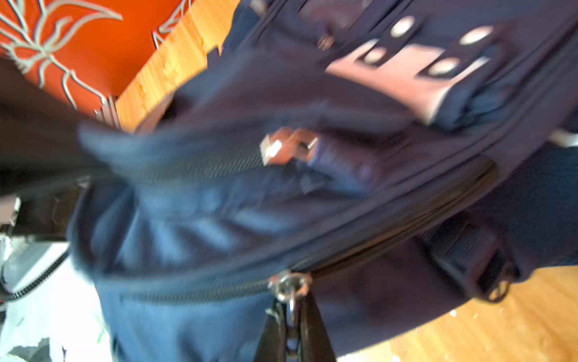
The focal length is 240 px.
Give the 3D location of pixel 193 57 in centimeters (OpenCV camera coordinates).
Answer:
(-18.4, -22.6, 45.9)

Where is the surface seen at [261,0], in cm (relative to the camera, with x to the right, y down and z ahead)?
(-3.8, -23.1, 31.6)

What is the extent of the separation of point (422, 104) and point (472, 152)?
44mm

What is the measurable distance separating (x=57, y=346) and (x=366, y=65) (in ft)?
2.288

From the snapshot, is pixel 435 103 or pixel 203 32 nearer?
pixel 435 103

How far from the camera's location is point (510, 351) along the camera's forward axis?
0.619ft

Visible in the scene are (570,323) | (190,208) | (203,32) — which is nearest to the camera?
(190,208)

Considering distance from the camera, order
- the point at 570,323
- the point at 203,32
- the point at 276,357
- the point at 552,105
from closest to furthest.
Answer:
the point at 276,357 → the point at 552,105 → the point at 570,323 → the point at 203,32

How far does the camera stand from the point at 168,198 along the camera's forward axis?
0.092 metres

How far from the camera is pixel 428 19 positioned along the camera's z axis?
7.83 inches

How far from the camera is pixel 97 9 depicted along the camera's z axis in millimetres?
469

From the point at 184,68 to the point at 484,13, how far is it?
1.535 ft

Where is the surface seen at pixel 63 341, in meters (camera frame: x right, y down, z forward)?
(-0.423, 0.281, 0.477)

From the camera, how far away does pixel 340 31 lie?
246 mm

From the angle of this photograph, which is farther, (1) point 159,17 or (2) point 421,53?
(1) point 159,17

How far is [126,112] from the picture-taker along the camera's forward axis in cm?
53.7

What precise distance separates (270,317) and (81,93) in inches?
28.18

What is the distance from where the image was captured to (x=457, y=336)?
0.205 metres

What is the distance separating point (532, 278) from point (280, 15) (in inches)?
13.79

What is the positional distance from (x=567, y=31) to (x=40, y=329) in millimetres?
861

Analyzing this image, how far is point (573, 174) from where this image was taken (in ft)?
0.475

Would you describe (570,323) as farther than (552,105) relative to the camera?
Yes

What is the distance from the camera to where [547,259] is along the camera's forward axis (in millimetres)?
165
